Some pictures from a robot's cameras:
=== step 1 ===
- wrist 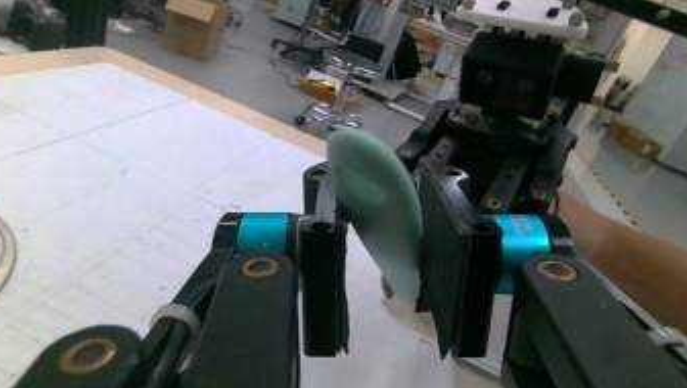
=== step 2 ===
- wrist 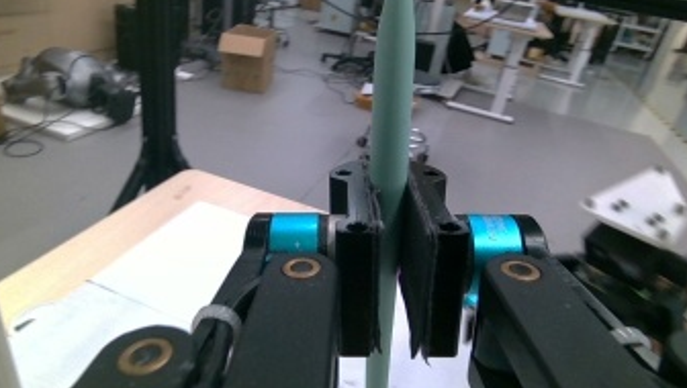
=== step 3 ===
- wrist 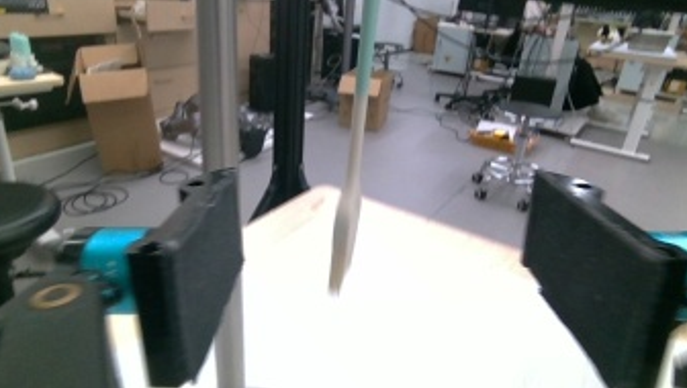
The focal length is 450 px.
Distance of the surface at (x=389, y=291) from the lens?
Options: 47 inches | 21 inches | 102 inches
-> 21 inches
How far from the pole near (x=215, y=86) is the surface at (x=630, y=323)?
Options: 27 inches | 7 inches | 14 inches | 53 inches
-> 7 inches
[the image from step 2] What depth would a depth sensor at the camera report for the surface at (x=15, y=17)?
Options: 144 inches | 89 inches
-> 89 inches
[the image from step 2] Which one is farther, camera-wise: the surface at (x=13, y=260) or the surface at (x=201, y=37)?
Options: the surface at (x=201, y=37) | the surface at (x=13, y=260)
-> the surface at (x=201, y=37)
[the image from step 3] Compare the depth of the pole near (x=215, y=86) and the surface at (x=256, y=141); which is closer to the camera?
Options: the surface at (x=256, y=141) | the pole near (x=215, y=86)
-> the pole near (x=215, y=86)
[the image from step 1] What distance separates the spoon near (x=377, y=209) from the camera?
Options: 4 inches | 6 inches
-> 4 inches
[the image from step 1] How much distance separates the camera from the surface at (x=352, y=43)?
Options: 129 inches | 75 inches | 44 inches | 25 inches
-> 129 inches
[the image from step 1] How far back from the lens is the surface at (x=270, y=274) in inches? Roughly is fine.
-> 3 inches.
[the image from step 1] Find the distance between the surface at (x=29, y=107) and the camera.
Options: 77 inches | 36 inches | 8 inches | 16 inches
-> 16 inches
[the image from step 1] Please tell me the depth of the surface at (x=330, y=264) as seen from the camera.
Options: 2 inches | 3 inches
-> 3 inches
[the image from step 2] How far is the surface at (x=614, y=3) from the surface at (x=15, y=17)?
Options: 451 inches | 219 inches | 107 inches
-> 107 inches
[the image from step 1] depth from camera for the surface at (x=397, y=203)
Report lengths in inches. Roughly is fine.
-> 4 inches.
